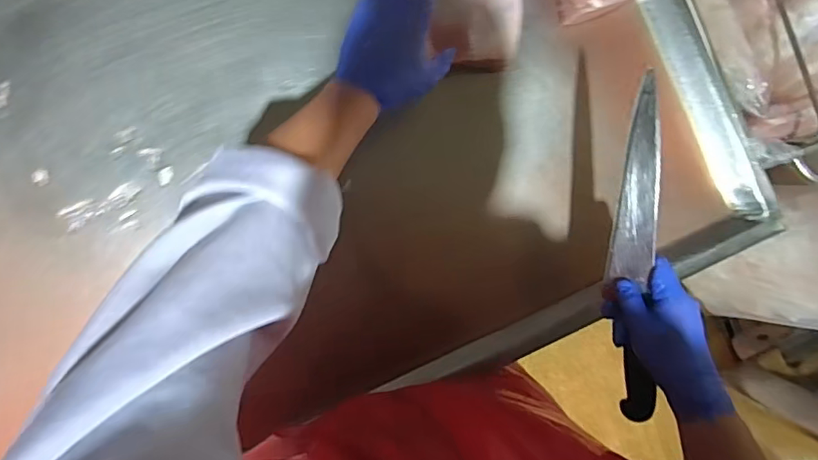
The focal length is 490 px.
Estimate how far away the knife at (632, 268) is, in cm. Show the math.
Edge pixels: (643, 77), (636, 424)
True size parallel to the image plane ≈ 35.3 cm
Apparent size = √((643 − 636)² + (424 − 77)²) = 347 px
Depth = focal length × true size ÷ apparent size = 490 × 35.3 ÷ 347 = 49.8 cm
